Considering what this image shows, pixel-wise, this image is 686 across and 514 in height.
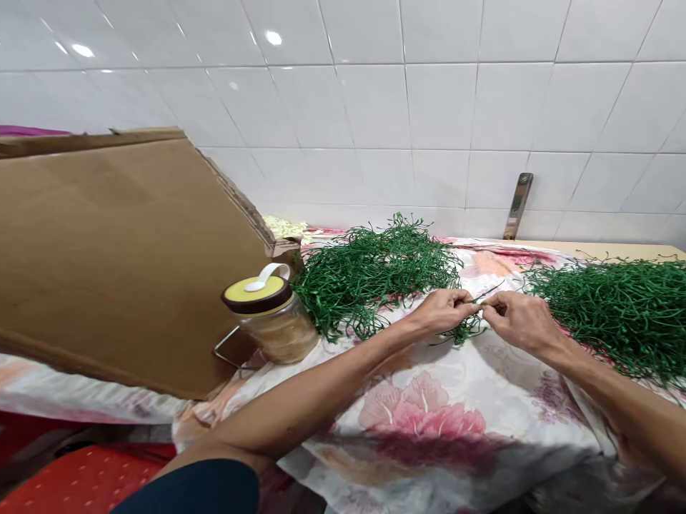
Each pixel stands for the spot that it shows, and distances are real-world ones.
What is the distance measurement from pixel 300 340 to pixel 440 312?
8.84 inches

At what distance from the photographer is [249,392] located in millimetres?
397

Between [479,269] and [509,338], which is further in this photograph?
[479,269]

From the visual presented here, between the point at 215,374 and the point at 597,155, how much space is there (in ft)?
2.98

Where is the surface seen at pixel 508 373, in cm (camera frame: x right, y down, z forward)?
(22.7, 22.7, 27.2)

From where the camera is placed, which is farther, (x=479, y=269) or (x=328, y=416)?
(x=479, y=269)

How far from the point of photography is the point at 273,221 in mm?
903

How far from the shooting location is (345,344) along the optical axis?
1.405ft

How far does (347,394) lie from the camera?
0.30 metres

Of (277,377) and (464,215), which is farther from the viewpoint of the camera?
(464,215)

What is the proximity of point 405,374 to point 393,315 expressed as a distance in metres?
0.14

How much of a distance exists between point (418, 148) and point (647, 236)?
762 millimetres

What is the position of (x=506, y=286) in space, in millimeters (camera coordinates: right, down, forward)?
(343, 88, 416)

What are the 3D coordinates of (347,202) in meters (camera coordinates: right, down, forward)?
(0.020, -0.220, 0.764)

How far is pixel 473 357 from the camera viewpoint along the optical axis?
0.31 meters

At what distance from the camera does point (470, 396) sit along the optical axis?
10.65 inches

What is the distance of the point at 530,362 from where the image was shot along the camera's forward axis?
0.27 metres

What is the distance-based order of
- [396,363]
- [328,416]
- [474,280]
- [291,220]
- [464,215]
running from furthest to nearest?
[291,220], [464,215], [474,280], [396,363], [328,416]

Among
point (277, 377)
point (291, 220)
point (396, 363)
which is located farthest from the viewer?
point (291, 220)

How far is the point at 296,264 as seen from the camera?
1.832 ft

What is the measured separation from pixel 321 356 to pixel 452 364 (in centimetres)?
20.8

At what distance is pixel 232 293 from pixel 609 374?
1.463 ft

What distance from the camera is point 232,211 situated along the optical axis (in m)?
0.43
